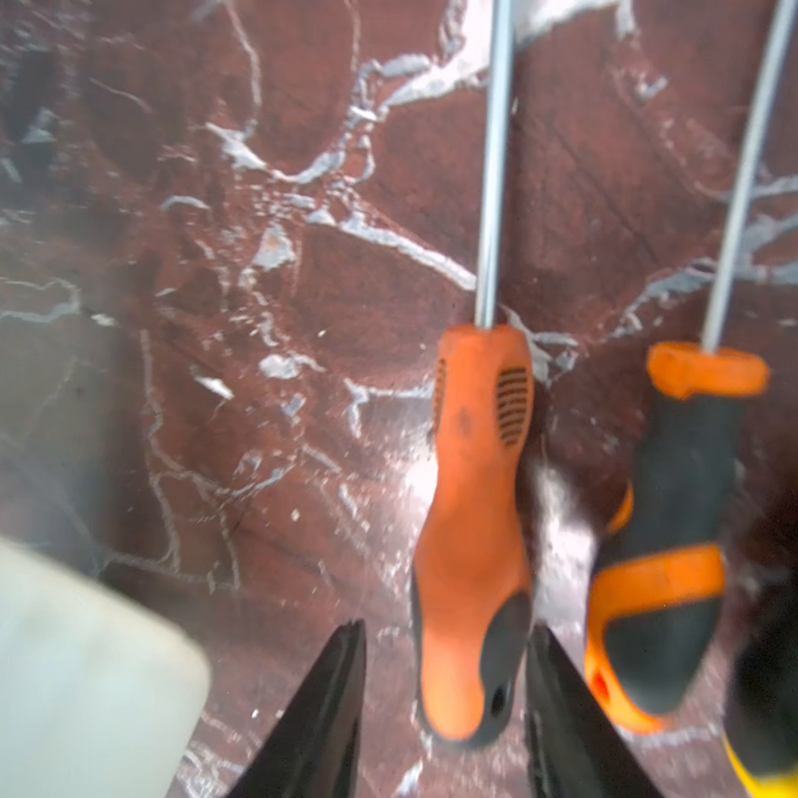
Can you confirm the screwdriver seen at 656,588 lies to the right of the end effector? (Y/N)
Y
